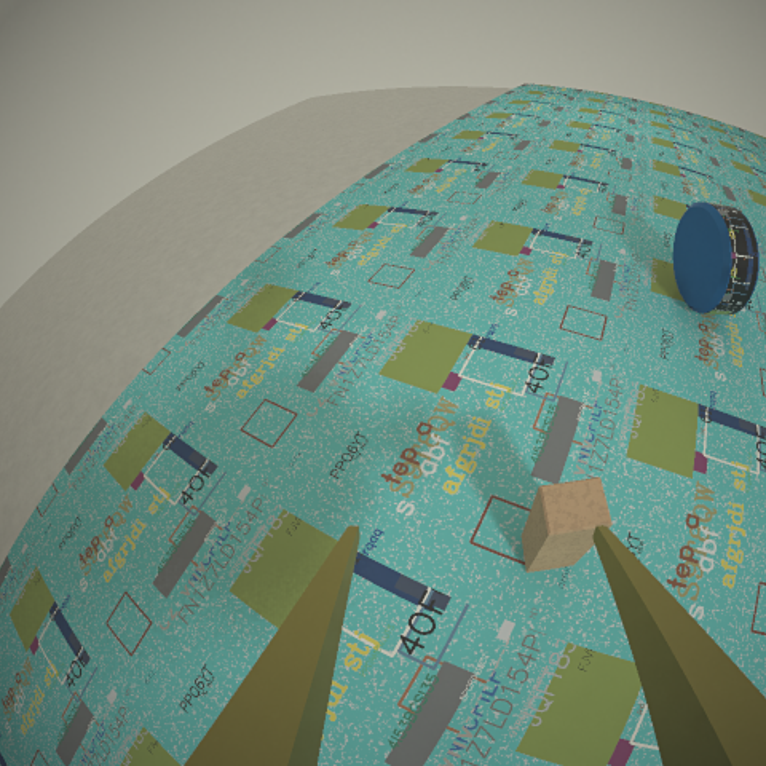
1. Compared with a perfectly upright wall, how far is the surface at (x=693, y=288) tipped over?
0 deg.
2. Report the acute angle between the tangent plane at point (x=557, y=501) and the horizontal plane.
0 deg.
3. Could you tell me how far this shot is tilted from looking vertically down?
41 deg.
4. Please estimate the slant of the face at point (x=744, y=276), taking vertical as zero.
18 deg.
